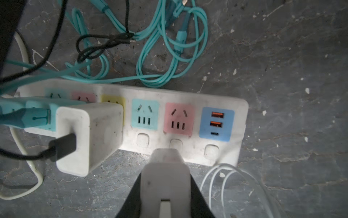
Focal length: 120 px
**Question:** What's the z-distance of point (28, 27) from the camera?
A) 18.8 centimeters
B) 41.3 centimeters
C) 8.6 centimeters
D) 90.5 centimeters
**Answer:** A

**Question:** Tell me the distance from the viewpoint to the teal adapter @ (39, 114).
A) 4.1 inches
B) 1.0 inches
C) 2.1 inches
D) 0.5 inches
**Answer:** A

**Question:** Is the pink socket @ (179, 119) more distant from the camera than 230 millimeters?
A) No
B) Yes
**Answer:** A

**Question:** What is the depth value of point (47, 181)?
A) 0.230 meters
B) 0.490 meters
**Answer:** A

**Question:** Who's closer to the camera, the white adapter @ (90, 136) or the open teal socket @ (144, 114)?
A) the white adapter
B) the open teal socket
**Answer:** A

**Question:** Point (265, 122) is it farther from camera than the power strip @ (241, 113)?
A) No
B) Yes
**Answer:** B

